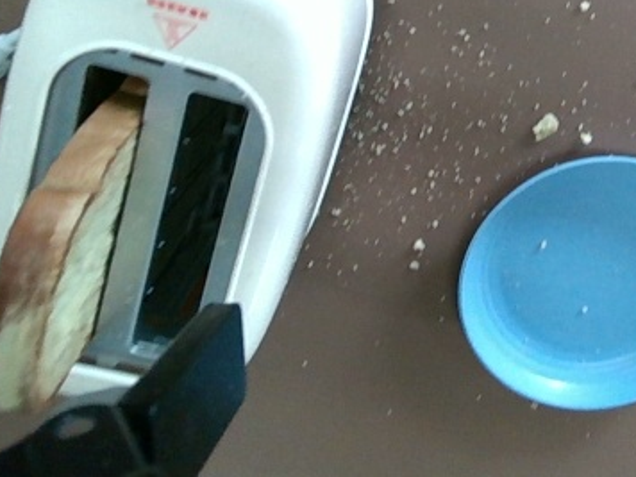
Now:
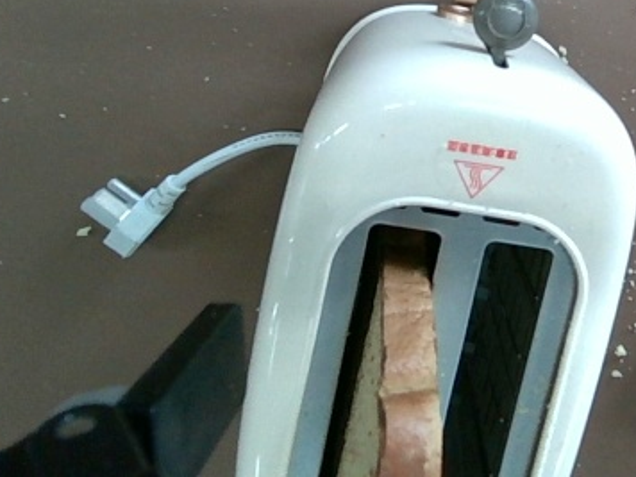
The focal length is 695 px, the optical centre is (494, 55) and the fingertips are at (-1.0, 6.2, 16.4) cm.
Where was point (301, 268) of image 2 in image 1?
[23, 94]
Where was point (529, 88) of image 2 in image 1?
out of view
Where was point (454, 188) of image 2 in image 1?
[154, 38]
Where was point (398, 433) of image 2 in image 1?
[34, 212]
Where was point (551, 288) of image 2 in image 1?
[246, 138]
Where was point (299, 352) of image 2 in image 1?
[20, 165]
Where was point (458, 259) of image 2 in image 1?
[164, 104]
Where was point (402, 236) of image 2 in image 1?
[132, 85]
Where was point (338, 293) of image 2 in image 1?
[58, 120]
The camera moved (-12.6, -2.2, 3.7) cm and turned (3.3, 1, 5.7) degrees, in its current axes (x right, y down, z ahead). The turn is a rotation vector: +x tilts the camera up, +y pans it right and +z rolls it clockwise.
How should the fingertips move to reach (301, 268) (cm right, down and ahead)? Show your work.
Same point in image 1: (23, 94)
Lens distortion: small
With the camera's turn undone = (23, 94) rotated by (-3.3, -1, -5.7) degrees = (10, 183)
Disparity in x = 10 − 301 = -291 px
Pixels from centre = 10 − 494 = -484 px
Depth = (focal length × move right − pixels from centre × move ahead) ÷ disparity = (695 × (-12.6) − (-484) × 3.7) ÷ (-291) = (-8757 − (-1790.8)) ÷ (-291) = -6966.2 ÷ (-291) = 23.9 cm
Right of the camera = (x − centre x) × depth ÷ focal length = (301 − 494) × 23.9 ÷ 695 = -6.6 cm
Down from the camera = (y − centre y) × depth ÷ focal length = (268 − 55) × 23.9 ÷ 695 = 7.3 cm
Offset = (right, down, depth) − fingertips = (-6.6, 7.3, 23.9) − (-1.0, 6.2, 16.4) = (-5.6, 1.1, 7.5) cm
If I closed now, would that point be between the fingertips? no
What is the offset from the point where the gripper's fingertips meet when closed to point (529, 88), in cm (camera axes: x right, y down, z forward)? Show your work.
Same point in image 1: out of view, so can't triangulate
Depth by eye ≈ 24.1 cm
Right of the camera = (x − centre x) × depth ÷ focal length = (529 − 494) × 24.1 ÷ 695 = 1.2 cm
Down from the camera = (y − centre y) × depth ÷ focal length = (88 − 55) × 24.1 ÷ 695 = 1.1 cm
Offset = (right, down, depth) − fingertips = (1.2, 1.1, 24.1) − (-1.0, 6.2, 16.4) = (2.2, -5.1, 7.7) cm
If I closed now, would that point be between the fingertips? no
